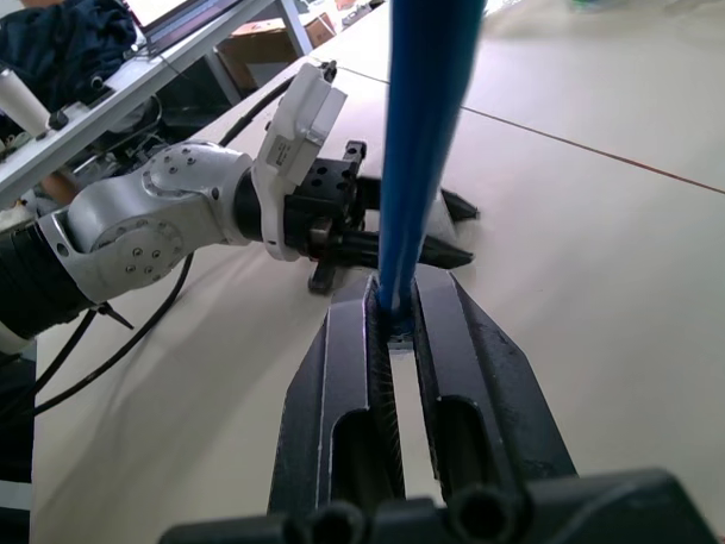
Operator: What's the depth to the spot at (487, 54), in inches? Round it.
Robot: 18 in.
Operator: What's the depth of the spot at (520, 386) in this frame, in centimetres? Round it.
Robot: 7 cm.
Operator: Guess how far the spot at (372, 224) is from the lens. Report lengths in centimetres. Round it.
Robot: 34 cm.
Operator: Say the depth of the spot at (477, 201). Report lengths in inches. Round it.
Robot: 12 in.
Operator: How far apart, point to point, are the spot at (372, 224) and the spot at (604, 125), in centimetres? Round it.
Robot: 17 cm.
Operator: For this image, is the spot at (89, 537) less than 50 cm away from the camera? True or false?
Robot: True.
